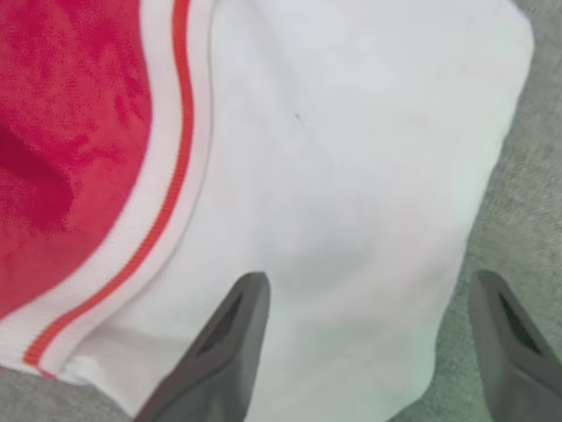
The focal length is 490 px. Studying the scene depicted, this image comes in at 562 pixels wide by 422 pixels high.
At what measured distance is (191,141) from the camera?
122 millimetres

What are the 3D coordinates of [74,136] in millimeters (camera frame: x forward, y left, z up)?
(134, 51, 19)

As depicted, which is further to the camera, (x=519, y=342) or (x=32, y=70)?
(x=32, y=70)

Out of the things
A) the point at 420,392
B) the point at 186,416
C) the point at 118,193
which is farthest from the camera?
the point at 118,193

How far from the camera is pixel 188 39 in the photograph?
0.393 feet

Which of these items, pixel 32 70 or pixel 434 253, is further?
pixel 32 70

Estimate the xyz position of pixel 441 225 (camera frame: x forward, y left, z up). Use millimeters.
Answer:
(106, -36, -3)

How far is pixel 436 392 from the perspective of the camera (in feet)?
0.37

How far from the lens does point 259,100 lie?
120 mm

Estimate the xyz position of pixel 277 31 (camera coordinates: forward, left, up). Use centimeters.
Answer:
(12.3, 0.0, 4.3)

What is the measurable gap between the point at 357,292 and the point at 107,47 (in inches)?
3.47

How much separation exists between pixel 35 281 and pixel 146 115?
45mm

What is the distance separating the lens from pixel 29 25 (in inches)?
5.64

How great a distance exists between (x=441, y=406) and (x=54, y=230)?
10.1 centimetres

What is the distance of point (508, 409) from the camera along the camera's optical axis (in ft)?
0.25

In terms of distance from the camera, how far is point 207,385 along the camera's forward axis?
8.0 centimetres

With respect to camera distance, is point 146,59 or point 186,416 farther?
point 146,59

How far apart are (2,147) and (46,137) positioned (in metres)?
0.01

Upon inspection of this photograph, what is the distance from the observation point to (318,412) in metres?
0.11

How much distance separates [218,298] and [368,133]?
2.04 inches

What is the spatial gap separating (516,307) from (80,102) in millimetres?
116

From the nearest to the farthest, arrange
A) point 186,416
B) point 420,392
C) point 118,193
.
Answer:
point 186,416 → point 420,392 → point 118,193

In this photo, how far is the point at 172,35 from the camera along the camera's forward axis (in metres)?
0.12
